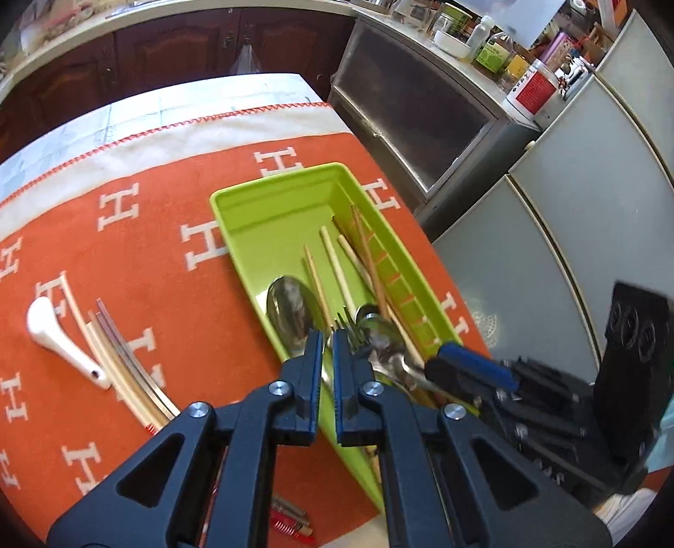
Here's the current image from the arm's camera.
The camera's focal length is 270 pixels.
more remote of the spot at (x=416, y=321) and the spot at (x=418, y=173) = the spot at (x=418, y=173)
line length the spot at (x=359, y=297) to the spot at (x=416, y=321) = 5.1 centimetres
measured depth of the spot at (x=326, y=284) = 21.6 centimetres
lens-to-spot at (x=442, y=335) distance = 18.9 centimetres
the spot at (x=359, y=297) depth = 21.9 centimetres
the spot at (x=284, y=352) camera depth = 14.1 centimetres
